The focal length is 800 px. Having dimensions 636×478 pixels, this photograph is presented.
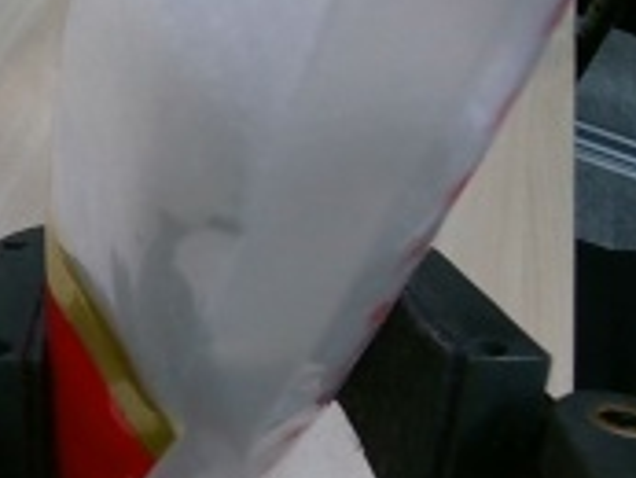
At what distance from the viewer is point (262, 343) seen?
0.252ft

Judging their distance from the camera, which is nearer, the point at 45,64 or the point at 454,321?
the point at 454,321

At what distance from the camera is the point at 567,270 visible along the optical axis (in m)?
0.261

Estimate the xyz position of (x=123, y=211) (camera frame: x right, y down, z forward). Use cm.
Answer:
(-1.7, -0.2, 6.9)

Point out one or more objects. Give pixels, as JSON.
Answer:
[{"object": "clear plastic bag", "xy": [295, 130]}]

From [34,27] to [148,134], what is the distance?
0.222 metres

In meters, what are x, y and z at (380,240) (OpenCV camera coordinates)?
(0.006, 0.000, 0.079)

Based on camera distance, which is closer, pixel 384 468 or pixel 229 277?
pixel 229 277

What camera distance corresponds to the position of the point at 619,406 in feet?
0.274

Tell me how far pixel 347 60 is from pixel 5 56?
0.221 meters

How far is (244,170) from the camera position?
0.206 feet

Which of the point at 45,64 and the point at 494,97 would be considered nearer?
the point at 494,97

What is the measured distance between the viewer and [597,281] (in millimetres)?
379

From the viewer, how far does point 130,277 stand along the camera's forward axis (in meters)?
0.070

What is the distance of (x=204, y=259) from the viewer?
6.7cm

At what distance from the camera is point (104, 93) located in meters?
0.065

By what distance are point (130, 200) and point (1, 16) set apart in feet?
0.736
